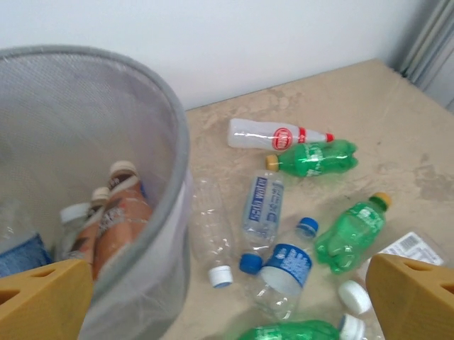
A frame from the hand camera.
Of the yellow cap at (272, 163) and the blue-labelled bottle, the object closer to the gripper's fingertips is the blue-labelled bottle.
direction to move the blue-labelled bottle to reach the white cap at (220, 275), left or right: right
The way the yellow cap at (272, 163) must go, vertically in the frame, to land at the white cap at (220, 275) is down.
